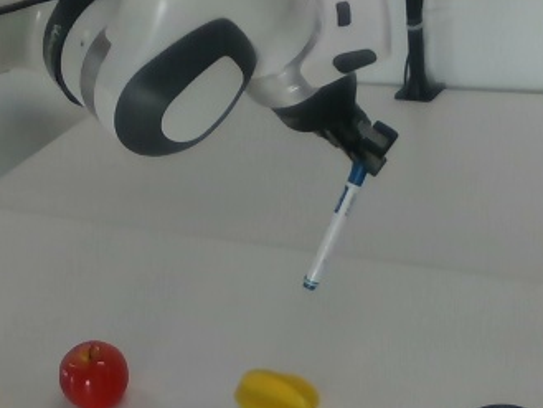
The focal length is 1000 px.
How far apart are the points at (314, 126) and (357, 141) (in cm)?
7.4
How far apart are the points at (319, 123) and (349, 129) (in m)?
0.032
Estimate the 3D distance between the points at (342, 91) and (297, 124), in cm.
4.6
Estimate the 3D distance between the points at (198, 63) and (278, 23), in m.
0.075
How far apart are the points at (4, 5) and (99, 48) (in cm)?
8.0
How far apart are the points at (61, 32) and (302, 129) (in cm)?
21.8
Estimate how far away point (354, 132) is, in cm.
84.3
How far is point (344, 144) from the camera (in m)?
0.877
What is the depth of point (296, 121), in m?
0.822
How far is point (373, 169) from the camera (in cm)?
94.0
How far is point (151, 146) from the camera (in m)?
0.705
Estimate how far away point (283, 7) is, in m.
0.701
